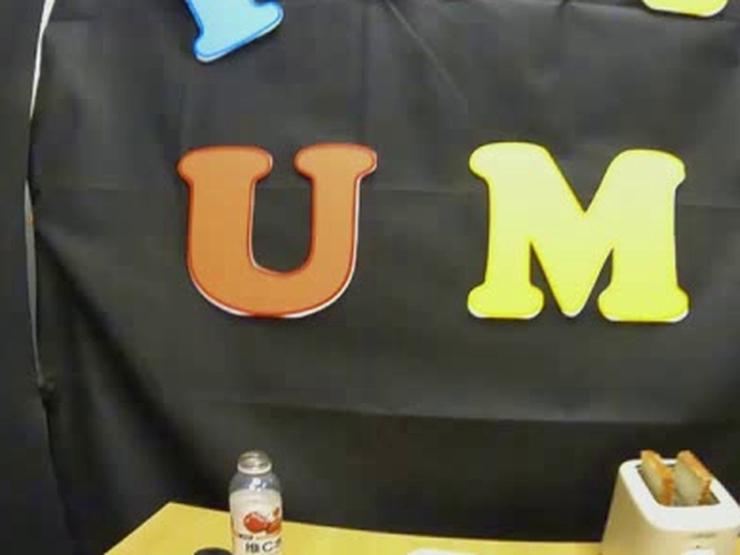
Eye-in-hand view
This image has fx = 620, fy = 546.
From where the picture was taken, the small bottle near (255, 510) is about 24.0 inches away.
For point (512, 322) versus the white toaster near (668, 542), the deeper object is point (512, 322).
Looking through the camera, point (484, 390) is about 33.9 inches away.
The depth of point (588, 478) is 32.2 inches.
